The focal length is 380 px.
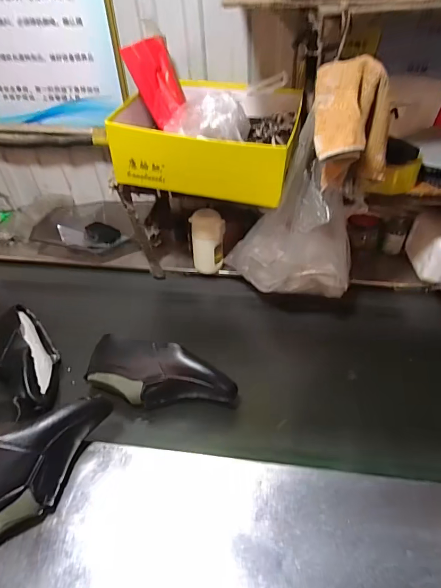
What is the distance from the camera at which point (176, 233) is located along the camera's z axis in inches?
40.96

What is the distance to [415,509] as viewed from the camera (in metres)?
0.55

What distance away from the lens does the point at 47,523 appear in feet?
1.76

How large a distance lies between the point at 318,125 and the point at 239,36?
1.388 ft

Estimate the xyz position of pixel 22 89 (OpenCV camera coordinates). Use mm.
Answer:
(-494, -510, 944)

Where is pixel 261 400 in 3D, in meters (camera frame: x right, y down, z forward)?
(0.088, 0.229, 0.816)

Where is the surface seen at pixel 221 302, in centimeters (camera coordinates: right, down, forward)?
(0.3, 2.0, 93.3)

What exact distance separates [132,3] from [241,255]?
573mm

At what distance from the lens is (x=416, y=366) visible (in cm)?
74.3

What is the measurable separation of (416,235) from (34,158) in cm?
106.8

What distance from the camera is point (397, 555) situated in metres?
0.51

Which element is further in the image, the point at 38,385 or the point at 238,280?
the point at 238,280

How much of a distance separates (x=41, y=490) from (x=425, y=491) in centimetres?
55.5

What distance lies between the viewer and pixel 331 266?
746 mm

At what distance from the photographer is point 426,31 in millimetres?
716

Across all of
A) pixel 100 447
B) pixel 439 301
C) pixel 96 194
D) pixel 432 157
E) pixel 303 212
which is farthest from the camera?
pixel 96 194

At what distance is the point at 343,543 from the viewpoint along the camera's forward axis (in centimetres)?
52.4

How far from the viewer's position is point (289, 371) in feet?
2.72

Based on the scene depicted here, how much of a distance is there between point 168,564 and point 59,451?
0.719ft

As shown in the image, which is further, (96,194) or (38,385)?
(96,194)

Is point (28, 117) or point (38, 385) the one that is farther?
point (28, 117)

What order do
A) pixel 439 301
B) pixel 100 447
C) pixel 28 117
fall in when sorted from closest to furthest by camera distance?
1. pixel 100 447
2. pixel 439 301
3. pixel 28 117

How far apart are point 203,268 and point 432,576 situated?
2.315ft
